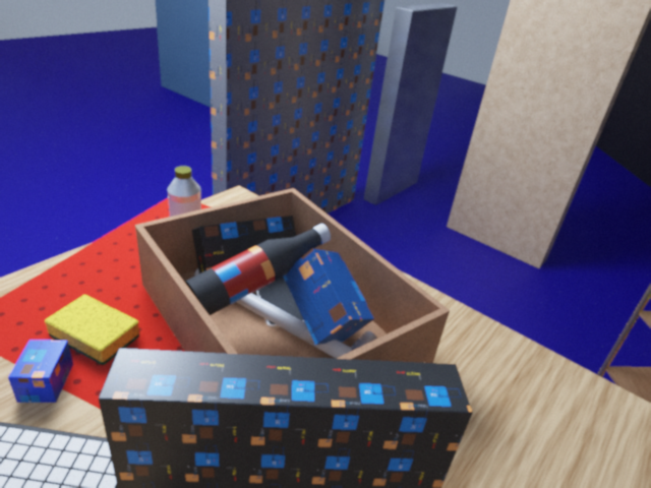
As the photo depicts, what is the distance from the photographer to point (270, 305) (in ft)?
2.625

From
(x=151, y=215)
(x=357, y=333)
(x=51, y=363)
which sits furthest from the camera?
(x=151, y=215)

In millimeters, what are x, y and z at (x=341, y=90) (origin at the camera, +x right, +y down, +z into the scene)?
(66, -639, 2075)

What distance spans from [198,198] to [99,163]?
6.330 ft

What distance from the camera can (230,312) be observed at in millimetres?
813

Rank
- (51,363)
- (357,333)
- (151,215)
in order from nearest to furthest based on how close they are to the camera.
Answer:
(51,363) < (357,333) < (151,215)

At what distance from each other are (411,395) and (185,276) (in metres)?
0.549

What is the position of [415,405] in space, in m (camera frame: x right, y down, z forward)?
(0.079, 0.141, 0.436)

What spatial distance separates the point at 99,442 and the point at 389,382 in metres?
0.365

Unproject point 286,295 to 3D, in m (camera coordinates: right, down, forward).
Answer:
(-0.067, 0.088, 0.852)

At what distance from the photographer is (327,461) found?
0.467 meters

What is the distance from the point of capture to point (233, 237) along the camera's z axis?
2.740ft

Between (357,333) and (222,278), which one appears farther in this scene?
(357,333)

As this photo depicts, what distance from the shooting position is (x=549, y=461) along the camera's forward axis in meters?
0.648

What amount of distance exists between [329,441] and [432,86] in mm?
2291

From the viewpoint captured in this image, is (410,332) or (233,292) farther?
(233,292)

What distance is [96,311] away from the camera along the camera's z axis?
742mm

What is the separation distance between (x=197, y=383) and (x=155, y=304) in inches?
16.50

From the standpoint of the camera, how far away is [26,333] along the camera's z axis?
73.3 centimetres

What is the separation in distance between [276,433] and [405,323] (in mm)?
367

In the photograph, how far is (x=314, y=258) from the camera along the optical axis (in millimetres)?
743

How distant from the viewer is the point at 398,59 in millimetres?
2155
